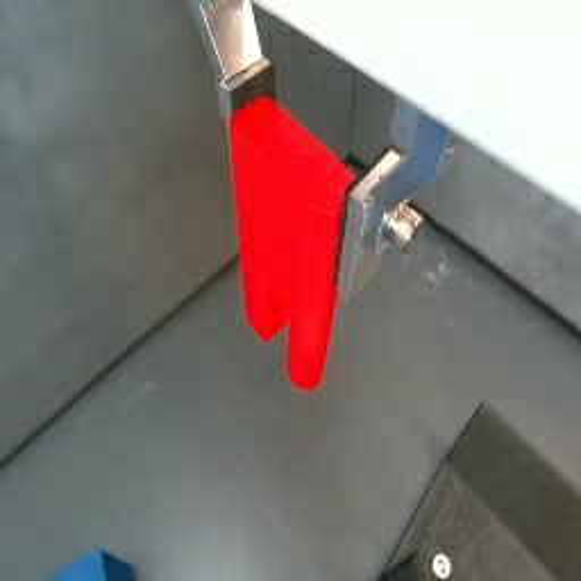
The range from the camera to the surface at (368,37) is 7 centimeters.
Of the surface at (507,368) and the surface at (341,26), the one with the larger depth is the surface at (507,368).
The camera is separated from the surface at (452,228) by 33 centimeters.
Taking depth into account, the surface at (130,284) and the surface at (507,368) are 30 centimeters apart.
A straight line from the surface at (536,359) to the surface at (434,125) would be 27 centimeters long.
